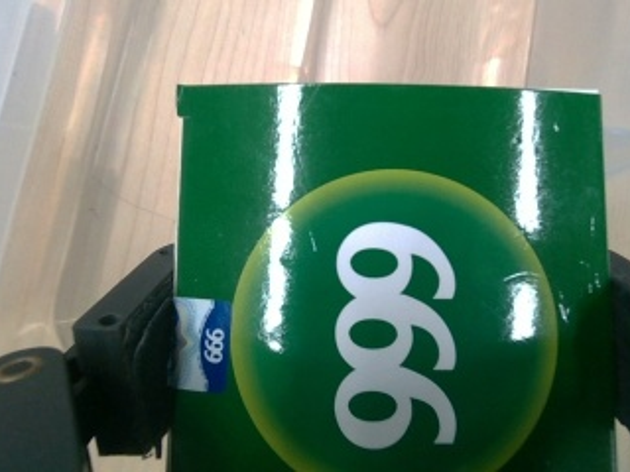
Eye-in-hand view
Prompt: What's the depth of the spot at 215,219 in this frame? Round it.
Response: About 7 cm from the camera.

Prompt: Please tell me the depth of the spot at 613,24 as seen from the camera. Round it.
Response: 19 cm, roughly.

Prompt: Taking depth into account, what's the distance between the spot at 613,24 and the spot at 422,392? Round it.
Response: About 20 cm.

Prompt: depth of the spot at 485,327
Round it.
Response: That's 7 cm.

